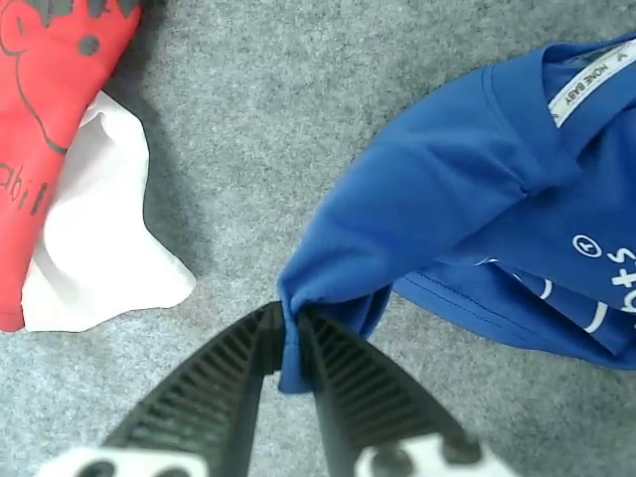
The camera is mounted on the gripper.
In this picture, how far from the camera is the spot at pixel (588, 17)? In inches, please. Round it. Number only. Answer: 9
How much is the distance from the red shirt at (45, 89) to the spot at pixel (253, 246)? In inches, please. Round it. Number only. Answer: 5
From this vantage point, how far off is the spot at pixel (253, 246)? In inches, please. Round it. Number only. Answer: 10
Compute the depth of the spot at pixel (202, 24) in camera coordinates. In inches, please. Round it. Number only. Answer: 9
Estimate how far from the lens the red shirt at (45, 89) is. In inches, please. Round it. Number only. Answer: 8
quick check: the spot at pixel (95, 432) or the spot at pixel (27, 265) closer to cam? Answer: spot at pixel (27, 265)
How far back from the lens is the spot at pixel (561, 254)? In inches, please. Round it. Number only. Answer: 7
